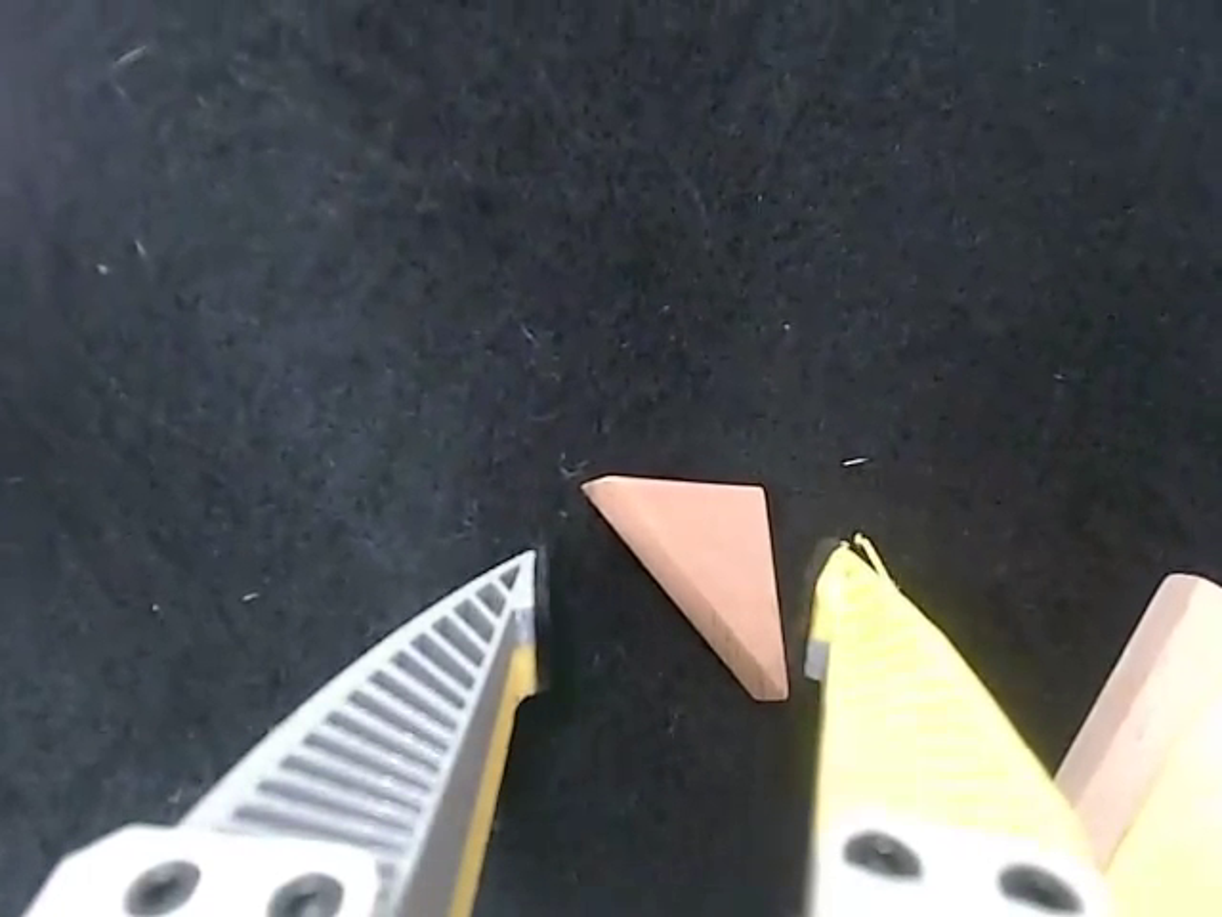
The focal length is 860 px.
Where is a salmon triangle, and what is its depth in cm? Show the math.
Pixel: (695, 575)
Endpoints: (672, 601), (769, 521)
Size in the image = √((769 - 672)² + (601 - 521)²) = 126 px
Actual size ≈ 2.4 cm
Distance from the camera = focal length × actual size / size in the image = 860 × 2.4 / 126 = 16.4 cm
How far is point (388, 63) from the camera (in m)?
0.17
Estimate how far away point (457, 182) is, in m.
0.17
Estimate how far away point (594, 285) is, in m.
0.17
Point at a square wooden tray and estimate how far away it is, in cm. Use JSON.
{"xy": [1146, 707], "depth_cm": 15.4}
